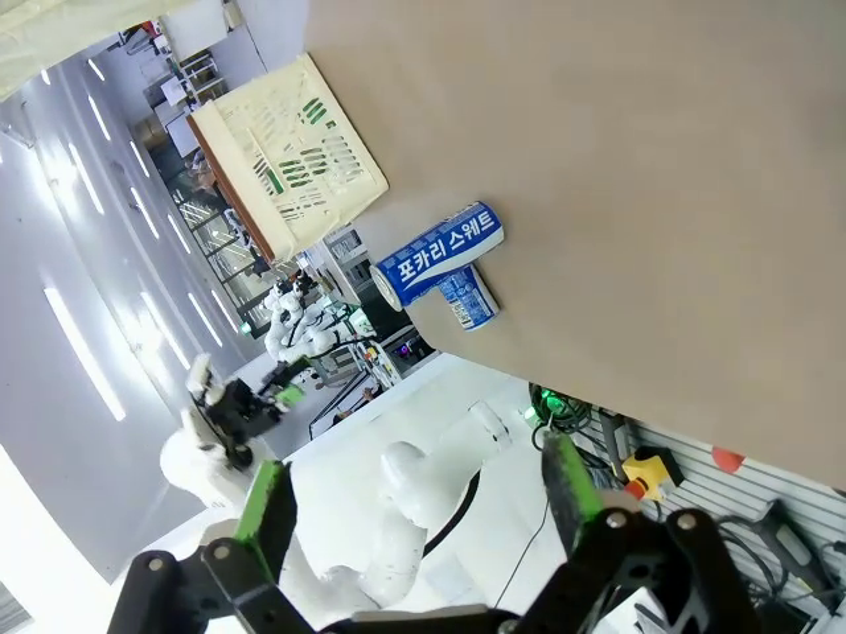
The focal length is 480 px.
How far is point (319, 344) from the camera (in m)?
3.316
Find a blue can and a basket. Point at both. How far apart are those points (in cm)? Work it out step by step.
Blue can: at (456, 241), depth ≈ 45.6 cm
Basket: at (288, 159), depth ≈ 63.0 cm
Gap in the image plane ≈ 27.2 cm
Depth gap = 63.0 - 45.6 = 17.4 cm
Straight-line distance = sqrt(gap in the image plane^2 + depth gap^2) = sqrt(27.2^2 + 17.4^2) = 32.3 cm
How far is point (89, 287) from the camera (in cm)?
387.3
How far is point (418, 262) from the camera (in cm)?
44.9
